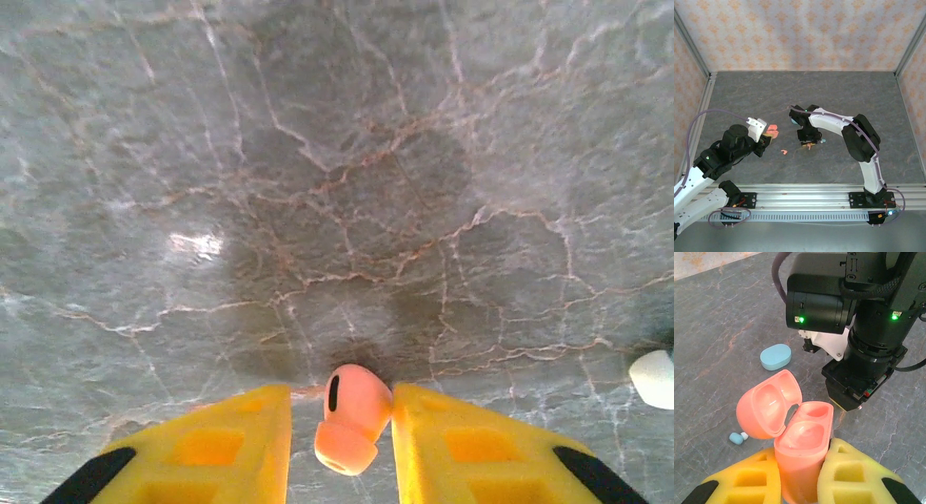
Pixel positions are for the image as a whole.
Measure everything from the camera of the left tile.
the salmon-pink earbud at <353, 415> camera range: 9.0 cm
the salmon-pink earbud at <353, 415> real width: 1.4 cm
